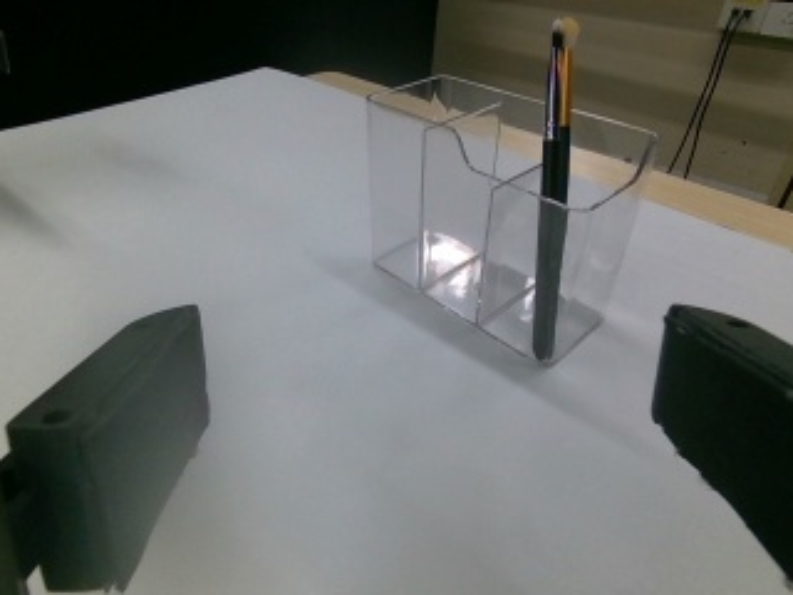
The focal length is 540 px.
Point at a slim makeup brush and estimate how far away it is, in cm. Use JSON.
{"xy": [563, 26], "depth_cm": 24.2}
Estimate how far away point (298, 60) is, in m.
1.169
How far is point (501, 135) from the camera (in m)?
0.285
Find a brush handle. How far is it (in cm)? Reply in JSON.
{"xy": [556, 147], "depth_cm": 24.5}
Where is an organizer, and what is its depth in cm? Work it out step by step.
Pixel: (459, 204)
Edge pixels: (373, 183), (623, 254)
Size in pixels = sqrt((623 - 373)^2 + (254 - 183)^2) = 260 px
Actual size ≈ 13.0 cm
Depth = focal length * actual size / size in pixels = 540 * 13.0 / 260 = 27.0 cm
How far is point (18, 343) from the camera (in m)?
0.275
